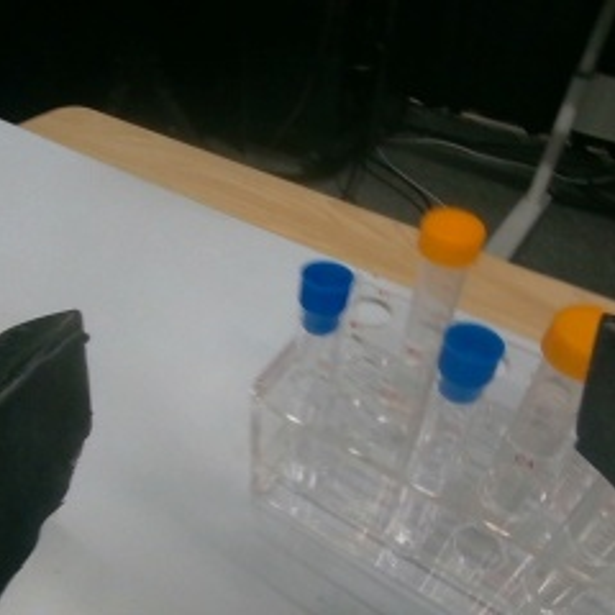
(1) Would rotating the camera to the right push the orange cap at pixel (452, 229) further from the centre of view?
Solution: No.
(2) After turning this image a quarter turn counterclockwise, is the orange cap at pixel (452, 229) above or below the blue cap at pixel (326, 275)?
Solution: Above.
